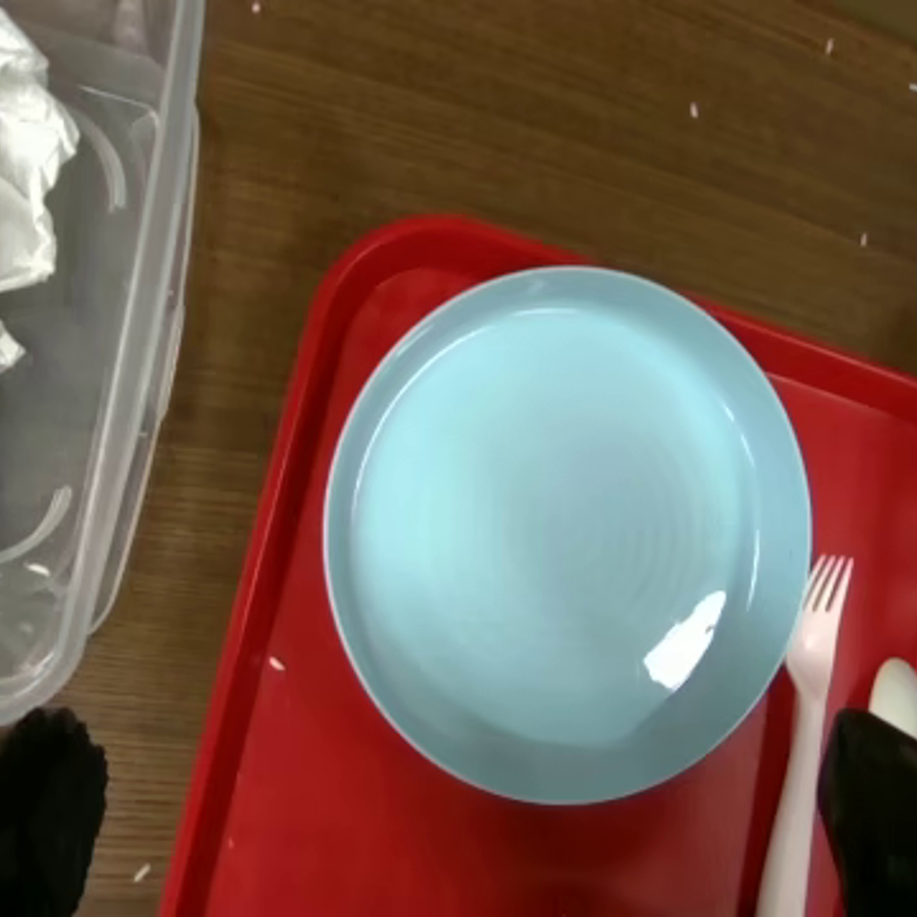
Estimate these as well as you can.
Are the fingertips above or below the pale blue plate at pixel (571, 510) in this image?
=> below
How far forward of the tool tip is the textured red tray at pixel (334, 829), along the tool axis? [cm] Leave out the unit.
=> 12.3
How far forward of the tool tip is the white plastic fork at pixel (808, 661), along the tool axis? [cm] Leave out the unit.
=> 18.9
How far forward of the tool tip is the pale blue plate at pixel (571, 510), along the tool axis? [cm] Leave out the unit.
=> 19.4
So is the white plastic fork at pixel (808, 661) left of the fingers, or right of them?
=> right
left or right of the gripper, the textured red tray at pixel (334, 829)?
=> left
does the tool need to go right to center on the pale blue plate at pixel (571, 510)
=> yes
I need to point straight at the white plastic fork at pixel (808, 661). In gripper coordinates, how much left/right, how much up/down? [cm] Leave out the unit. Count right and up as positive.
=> 13.8, -14.4
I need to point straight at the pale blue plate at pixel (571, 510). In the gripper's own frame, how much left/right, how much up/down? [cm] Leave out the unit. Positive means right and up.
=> 4.0, -7.8
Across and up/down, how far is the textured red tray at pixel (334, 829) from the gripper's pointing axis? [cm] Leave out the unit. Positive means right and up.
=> -4.2, -16.1
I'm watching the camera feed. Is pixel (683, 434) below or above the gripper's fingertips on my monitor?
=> above
